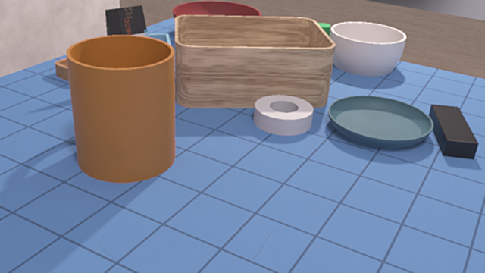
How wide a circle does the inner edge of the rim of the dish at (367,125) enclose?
109 mm.
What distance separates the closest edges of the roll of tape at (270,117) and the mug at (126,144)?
103 mm.
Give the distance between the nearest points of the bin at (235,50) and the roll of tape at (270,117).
5 mm.
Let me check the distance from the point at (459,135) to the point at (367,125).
95 mm.
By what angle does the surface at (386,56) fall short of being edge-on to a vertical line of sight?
6 deg.
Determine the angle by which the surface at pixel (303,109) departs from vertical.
90 deg.
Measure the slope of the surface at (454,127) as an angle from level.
0 deg.
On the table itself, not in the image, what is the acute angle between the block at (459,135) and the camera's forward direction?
6 deg.
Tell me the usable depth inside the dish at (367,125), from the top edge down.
13 mm.
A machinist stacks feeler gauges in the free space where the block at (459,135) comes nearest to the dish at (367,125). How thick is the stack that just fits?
6 mm.
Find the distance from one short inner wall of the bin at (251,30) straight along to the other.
178 mm.
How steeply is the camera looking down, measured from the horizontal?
28 deg.
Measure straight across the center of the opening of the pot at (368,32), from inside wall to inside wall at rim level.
99 mm.
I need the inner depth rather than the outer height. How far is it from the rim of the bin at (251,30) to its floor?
70 mm.
